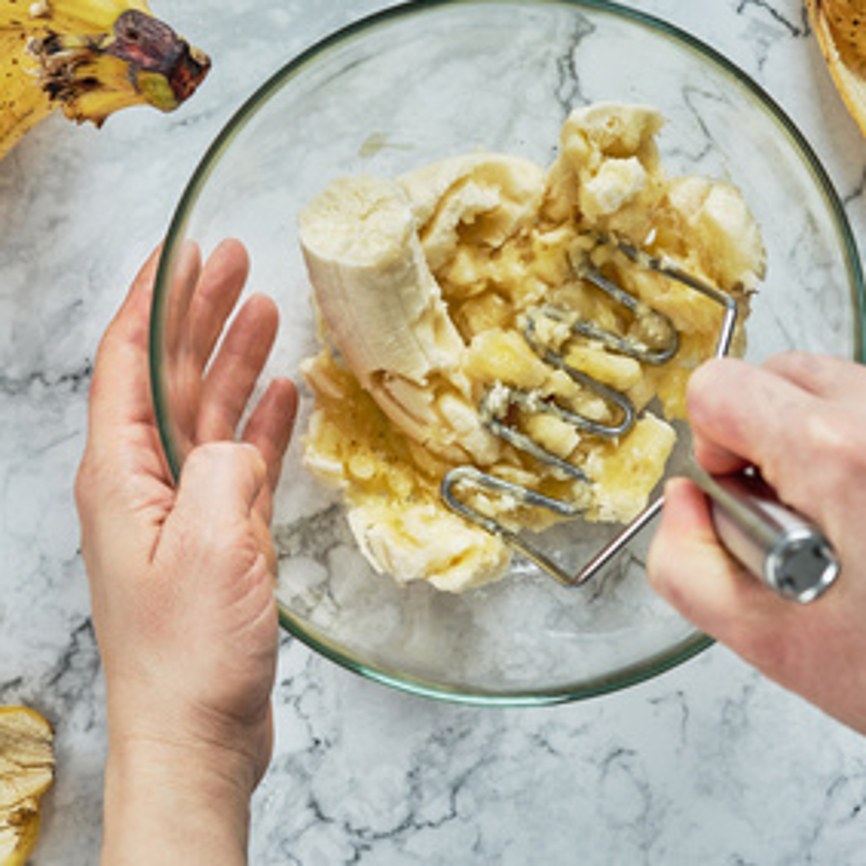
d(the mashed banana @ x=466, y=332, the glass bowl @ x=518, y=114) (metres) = 0.08
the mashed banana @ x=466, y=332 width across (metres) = 0.15
